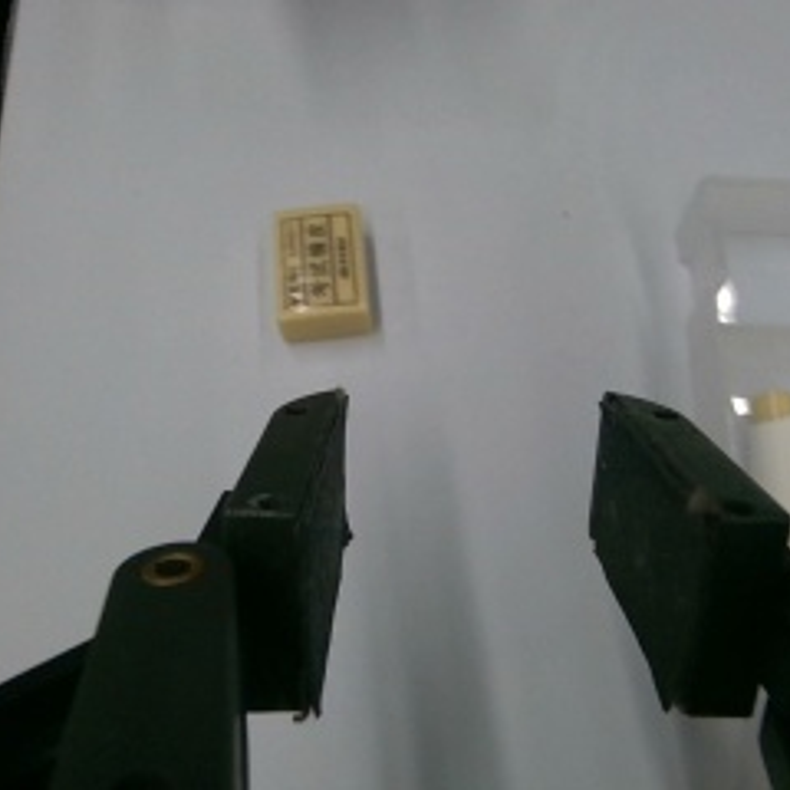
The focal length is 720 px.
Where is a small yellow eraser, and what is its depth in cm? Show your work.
Position in the image: (320, 251)
Edge pixels: (313, 210), (327, 338)
Apparent size = sqrt((327 - 313)^2 + (338 - 210)^2) = 129 px
True size ≈ 3.4 cm
Depth = focal length * true size / apparent size = 720 * 3.4 / 129 = 19.0 cm
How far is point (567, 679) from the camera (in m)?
0.150
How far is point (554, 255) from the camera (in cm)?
19.2
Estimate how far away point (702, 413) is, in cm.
17.3
